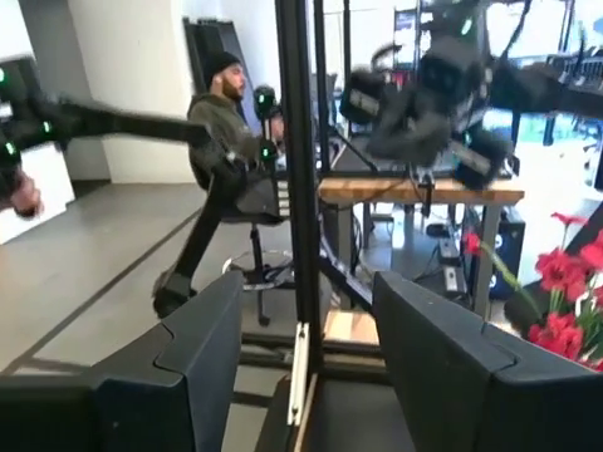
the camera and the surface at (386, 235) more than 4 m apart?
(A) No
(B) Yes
(A)

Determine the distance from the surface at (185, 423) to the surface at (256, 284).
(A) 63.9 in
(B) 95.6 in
(B)

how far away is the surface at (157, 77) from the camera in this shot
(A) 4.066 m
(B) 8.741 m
(A)

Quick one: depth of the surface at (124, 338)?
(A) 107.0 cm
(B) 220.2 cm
(B)

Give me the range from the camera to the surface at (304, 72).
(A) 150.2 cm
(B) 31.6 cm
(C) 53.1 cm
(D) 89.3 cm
(C)

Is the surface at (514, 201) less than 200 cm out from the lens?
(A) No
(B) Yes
(B)

